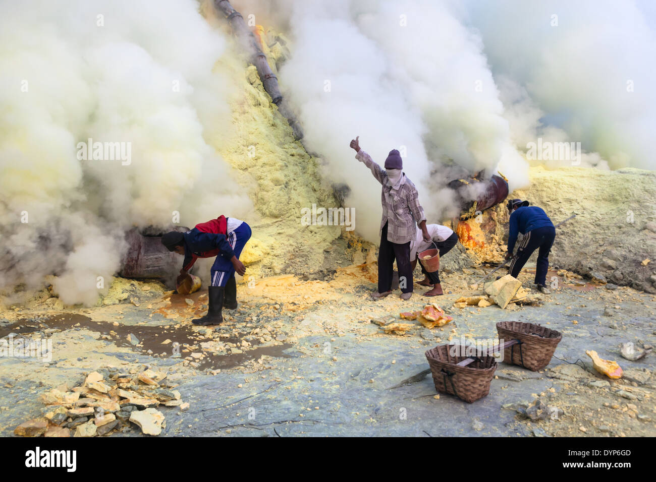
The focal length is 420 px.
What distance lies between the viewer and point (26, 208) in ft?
14.1

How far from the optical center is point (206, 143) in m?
5.85

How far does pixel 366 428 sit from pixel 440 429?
1.33 ft

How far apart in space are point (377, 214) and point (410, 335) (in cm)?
242

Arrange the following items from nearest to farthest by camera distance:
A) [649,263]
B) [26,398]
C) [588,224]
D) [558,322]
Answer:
[26,398], [558,322], [649,263], [588,224]

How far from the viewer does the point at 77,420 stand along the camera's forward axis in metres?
2.28

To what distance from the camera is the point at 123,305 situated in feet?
15.8

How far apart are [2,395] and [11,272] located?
2.44 metres

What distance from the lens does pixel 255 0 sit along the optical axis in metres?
7.88

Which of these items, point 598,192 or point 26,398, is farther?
point 598,192

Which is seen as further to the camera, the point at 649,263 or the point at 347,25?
the point at 347,25

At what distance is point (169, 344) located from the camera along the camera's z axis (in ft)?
12.6

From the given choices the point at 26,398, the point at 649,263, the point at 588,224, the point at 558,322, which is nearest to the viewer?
the point at 26,398

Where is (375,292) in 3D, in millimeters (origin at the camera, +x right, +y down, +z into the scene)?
(613, 672, 5512)

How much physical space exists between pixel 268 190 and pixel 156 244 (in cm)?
173

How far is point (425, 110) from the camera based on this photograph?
7.34 metres

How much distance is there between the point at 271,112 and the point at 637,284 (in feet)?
18.9

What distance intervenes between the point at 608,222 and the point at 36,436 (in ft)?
24.8

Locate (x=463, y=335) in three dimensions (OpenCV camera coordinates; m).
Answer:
(1.27, 0.89, 3.98)

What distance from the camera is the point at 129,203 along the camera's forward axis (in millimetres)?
5016

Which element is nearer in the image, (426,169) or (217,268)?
(217,268)

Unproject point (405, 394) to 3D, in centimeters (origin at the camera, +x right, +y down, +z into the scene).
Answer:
(51, 100, 277)

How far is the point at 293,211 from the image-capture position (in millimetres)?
6266
